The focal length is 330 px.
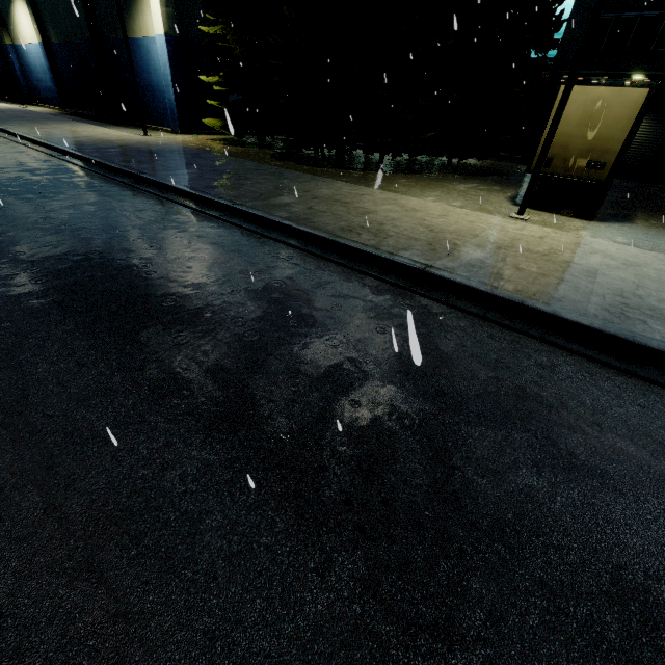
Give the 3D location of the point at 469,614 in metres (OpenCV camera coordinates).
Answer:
(0.86, 1.77, 2.08)

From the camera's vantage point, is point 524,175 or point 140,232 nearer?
point 140,232

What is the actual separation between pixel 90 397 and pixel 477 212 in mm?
10205

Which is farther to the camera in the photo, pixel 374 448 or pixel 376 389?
pixel 376 389

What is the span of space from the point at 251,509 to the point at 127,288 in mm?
4194

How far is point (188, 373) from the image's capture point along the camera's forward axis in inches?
145

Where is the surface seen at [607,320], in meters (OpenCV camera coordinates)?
(4.01, -0.17, 4.85)

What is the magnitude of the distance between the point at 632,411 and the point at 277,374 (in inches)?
156

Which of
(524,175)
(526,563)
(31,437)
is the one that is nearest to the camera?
(526,563)

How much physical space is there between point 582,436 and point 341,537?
2.66 meters

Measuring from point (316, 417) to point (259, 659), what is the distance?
177 centimetres

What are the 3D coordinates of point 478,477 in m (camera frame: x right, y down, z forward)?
(1.26, 1.26, 2.88)

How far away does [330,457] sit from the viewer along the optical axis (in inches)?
116

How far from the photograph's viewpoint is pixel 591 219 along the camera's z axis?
426 inches

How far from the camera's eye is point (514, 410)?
3.57 meters

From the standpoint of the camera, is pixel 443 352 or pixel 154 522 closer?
pixel 154 522

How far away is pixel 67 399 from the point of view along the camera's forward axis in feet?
10.7

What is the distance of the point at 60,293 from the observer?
192 inches

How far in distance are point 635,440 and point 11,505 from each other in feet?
18.0

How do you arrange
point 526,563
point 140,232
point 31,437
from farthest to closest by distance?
point 140,232
point 31,437
point 526,563

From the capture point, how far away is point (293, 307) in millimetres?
5043

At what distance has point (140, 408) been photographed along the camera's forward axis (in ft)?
10.6

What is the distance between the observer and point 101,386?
3.44m
